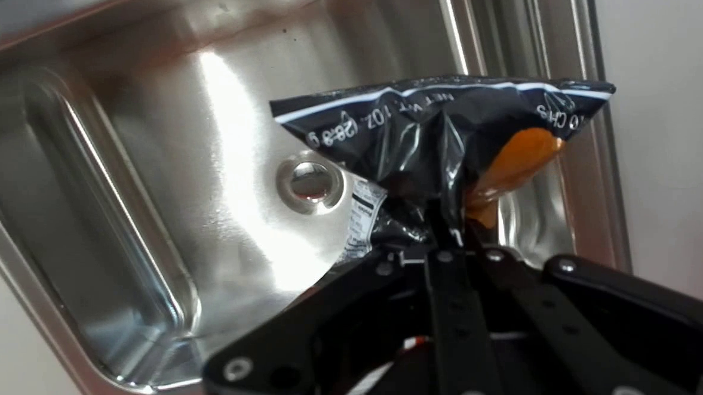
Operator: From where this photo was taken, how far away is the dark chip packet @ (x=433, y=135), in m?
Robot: 0.134 metres, roughly.
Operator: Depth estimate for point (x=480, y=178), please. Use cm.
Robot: Close to 13.7 centimetres.
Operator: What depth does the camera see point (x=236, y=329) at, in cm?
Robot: Estimated at 48.0 centimetres.
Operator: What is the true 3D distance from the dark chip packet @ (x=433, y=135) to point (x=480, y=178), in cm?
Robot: Close to 2.0 centimetres.
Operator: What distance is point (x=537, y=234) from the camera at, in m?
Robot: Depth: 0.387 metres.
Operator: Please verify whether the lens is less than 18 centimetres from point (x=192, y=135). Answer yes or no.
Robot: No
